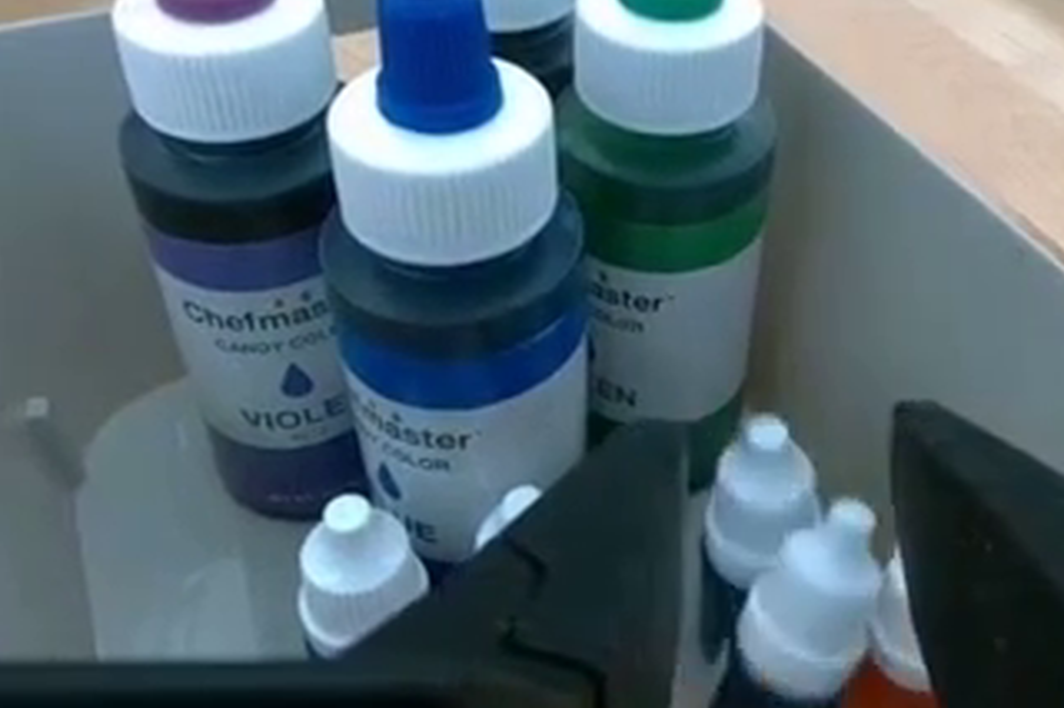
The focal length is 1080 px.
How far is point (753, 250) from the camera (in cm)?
17.1
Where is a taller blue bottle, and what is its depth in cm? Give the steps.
Pixel: (457, 234)
Edge pixels: (322, 255), (573, 207)
Apparent size = √((573 - 322)² + (255 - 207)²) = 256 px
Physical size ≈ 3.3 cm
Depth = focal length × physical size / apparent size = 1080 × 3.3 / 256 = 13.9 cm
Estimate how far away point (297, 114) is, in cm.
14.6
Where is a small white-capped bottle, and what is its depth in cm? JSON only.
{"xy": [766, 503], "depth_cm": 15.6}
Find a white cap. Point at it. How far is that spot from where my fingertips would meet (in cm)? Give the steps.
Where the fingertips would meet: pixel (791, 441), depth ≈ 10.9 cm
White cap: pixel (360, 566), depth ≈ 13.9 cm
Forward = object depth - fingertip depth = 13.9 - 10.9 = 3.0 cm
Right of the fingertips ≈ -5.3 cm
Down from the fingertips ≈ 2.2 cm
Distance = √(forward² + right² + down²) = √(3.0² + (-5.3)² + 2.2²) = 6.5 cm
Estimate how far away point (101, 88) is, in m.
0.17
